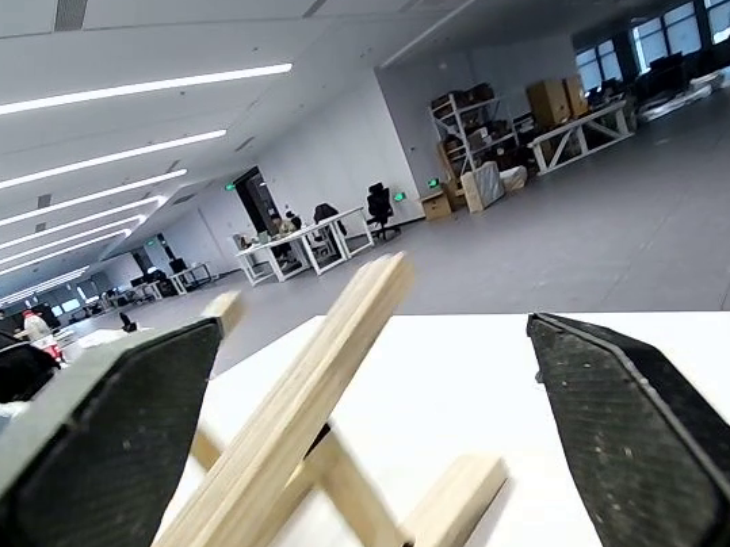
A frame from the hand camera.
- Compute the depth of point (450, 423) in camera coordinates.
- 39.6 centimeters or so.
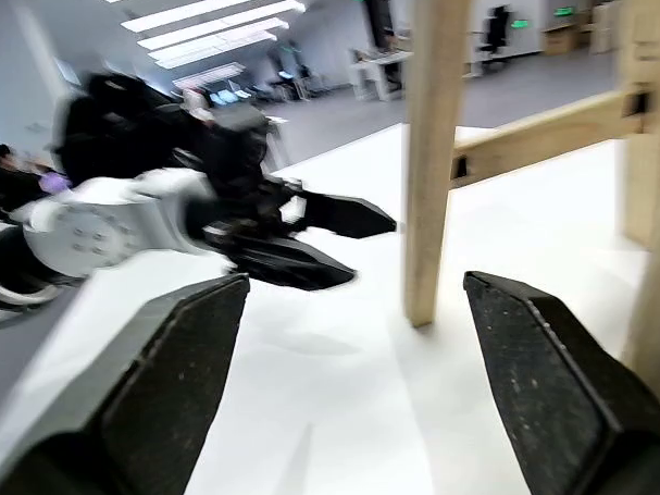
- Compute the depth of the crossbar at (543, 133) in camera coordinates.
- 18.1 centimeters or so.
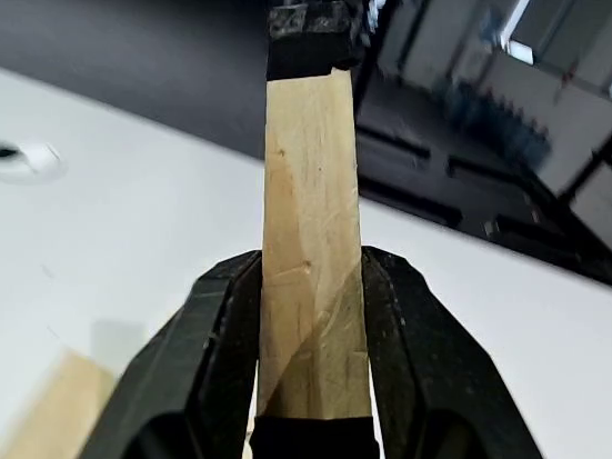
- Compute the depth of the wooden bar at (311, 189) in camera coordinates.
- 10.1 centimeters or so.
